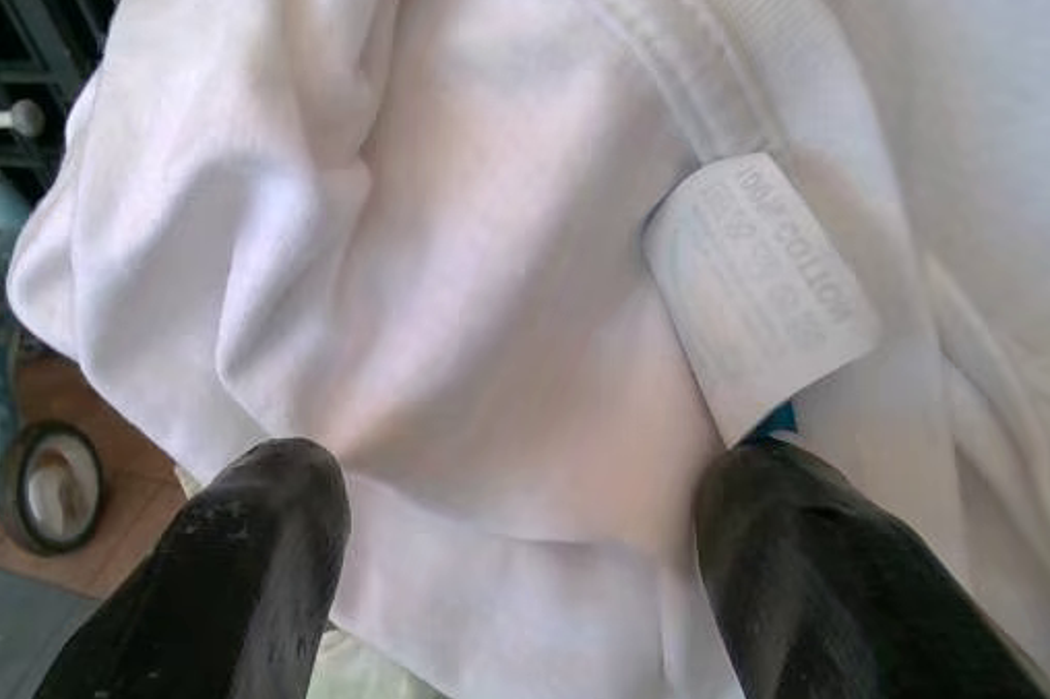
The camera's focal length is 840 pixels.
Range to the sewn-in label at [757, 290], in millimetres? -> I'd say 93 millimetres.
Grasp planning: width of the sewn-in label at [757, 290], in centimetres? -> Approximately 2.0 centimetres.
